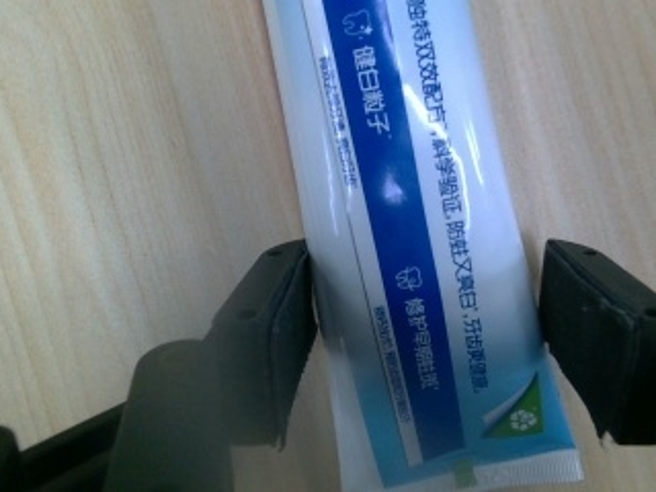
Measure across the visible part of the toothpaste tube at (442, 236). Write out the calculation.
Physical size ≈ 3.7 cm
Edges: (312, 258), (514, 225)
Apparent size = √((514 − 312)² + (258 − 225)²) = 205 px
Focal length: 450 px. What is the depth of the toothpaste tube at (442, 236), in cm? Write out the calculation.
Distance = focal length × physical size / apparent size = 450 × 3.7 / 205 = 8.1 cm
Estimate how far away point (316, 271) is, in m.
0.083
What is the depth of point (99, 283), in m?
0.110
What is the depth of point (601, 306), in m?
0.070
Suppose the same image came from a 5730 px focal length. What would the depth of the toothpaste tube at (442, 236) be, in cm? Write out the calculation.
Distance = focal length × physical size / apparent size = 5730 × 3.7 / 205 = 103.4 cm
